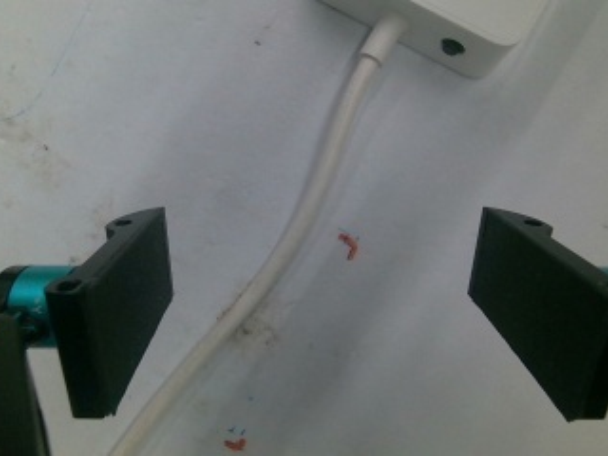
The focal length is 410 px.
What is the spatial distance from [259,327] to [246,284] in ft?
0.06

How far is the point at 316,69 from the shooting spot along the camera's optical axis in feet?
0.56

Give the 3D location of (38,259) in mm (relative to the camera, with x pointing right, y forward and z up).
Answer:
(-118, 177, -14)

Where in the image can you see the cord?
(301, 228)

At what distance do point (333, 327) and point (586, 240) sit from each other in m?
0.10

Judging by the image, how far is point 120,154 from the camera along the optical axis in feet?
0.58

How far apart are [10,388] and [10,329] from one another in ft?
0.05

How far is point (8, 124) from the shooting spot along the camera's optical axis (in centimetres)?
17.9

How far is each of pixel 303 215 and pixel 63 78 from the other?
12.3cm

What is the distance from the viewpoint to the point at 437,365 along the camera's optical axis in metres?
0.17

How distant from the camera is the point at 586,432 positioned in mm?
164

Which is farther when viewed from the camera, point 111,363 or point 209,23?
point 209,23

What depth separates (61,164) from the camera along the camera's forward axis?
0.18 meters

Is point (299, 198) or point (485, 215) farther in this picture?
point (299, 198)

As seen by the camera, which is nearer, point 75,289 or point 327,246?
point 75,289

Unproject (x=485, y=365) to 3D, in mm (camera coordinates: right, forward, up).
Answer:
(72, 166, -55)

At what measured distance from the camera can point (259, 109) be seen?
6.77 inches

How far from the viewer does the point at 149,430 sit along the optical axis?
173 millimetres
